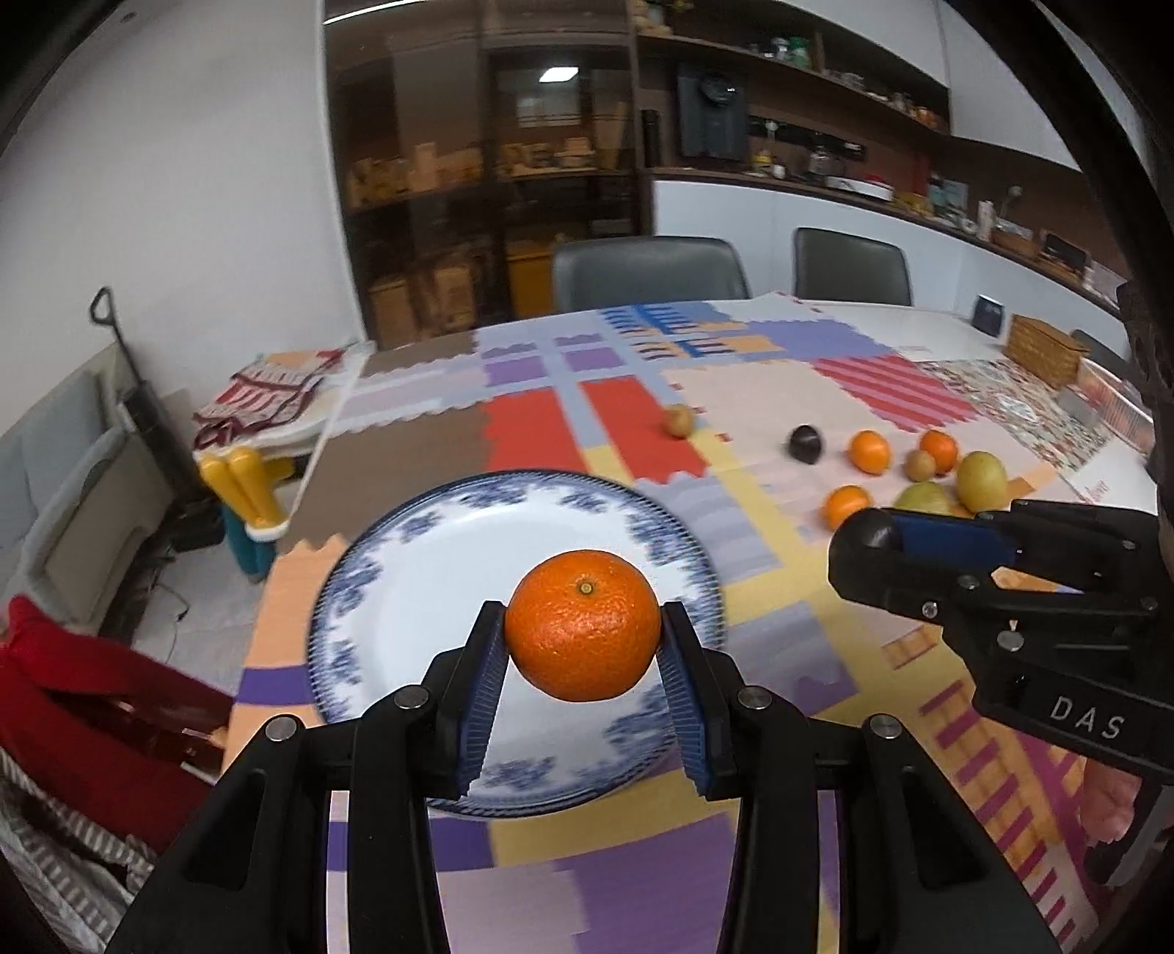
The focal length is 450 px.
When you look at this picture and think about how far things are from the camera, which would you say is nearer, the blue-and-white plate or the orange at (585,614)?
The orange.

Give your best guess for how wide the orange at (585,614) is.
Approximately 3.8 cm.

